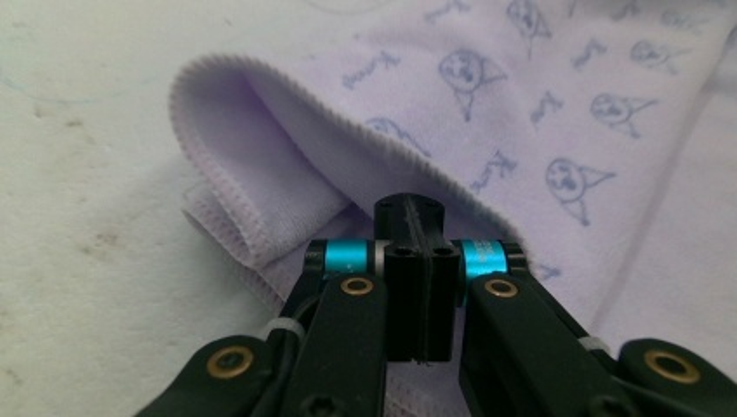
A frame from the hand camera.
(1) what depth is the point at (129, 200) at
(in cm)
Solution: 13.1 centimeters or so.
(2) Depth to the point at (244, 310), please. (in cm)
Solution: Roughly 11.7 centimeters from the viewpoint.
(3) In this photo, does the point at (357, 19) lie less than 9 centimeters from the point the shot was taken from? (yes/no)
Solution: No
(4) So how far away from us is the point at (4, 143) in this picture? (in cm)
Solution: Looks like 13.5 centimeters.
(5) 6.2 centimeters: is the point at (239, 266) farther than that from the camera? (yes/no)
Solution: Yes
